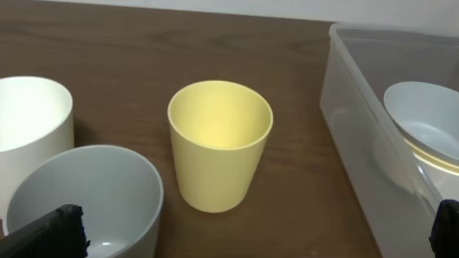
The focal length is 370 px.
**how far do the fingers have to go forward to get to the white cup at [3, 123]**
around 0.157 meters

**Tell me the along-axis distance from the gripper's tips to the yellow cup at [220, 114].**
around 0.192 meters

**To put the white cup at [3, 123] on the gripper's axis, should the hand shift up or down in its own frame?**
down

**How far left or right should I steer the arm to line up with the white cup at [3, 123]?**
left 0.182 meters

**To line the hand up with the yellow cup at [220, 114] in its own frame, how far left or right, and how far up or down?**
left 0.026 meters and down 0.077 meters

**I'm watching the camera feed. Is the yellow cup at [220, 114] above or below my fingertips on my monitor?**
above

